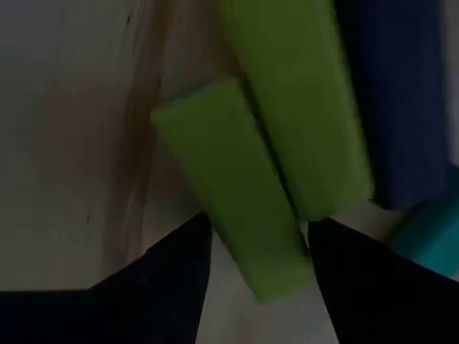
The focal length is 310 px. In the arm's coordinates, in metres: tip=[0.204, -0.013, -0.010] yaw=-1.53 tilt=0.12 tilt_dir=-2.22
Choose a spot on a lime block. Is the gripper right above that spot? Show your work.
Lime block: pixel (239, 182)
Going straight down, the gripper lands at: (262, 226)
Gap right in the picture: about -0.009 m
Gap up in the picture: about 0.023 m
Picture right, in the arm's axes = (cos(yaw), sin(yaw)) = (cos(-1.53), sin(-1.53)) = (0.041, -0.999)
Picture up, in the arm's axes = (-sin(yaw), cos(yaw)) = (0.999, 0.041)
Move = gap right * picture right + gap up * picture up = -0.009 * (0.041, -0.999) + 0.023 * (0.999, 0.041) = (0.023, 0.010) m
Goal = tip + move = (0.204, -0.013) + (0.023, 0.010) = (0.227, -0.003) m
Length of the move = sqrt(0.023^2 + 0.010^2) = 0.025 m
Lined up (within 0.02 m)? 0.025 >= 0.02, so no
